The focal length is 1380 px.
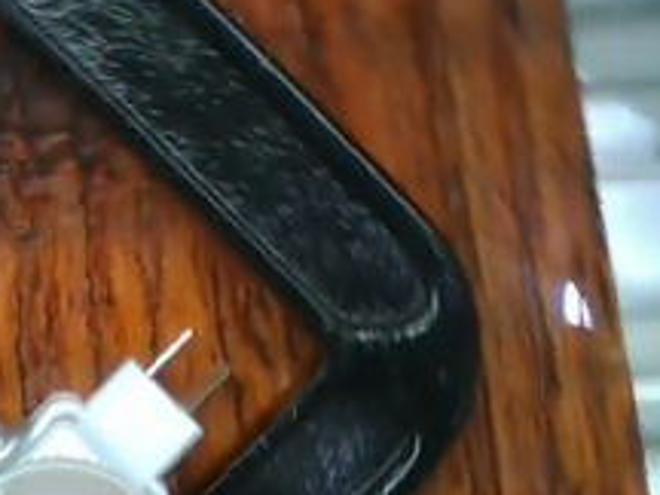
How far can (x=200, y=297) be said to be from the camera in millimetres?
387

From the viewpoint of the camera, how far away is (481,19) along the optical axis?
396mm

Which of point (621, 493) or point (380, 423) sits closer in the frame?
point (380, 423)

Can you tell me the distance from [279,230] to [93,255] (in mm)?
52

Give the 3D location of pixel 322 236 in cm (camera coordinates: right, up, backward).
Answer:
(-0.2, 0.3, -38.1)

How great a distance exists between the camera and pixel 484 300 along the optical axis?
1.312 feet

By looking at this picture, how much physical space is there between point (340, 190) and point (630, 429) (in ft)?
0.348

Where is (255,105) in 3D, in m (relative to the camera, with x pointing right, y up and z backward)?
(-0.020, 0.039, -0.376)

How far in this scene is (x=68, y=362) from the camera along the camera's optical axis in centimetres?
38.1

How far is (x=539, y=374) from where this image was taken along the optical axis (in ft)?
1.323

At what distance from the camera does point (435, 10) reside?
39.4 centimetres

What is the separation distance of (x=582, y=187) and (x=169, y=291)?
4.67 inches

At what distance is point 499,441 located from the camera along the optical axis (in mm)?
402

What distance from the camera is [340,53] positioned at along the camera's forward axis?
39.0 centimetres

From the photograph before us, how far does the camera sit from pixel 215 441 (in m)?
0.389

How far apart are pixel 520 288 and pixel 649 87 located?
0.067 metres

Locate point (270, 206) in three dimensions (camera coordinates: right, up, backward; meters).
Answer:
(-0.016, 0.011, -0.378)

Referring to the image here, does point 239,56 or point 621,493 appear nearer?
point 239,56

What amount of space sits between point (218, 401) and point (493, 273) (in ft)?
0.278
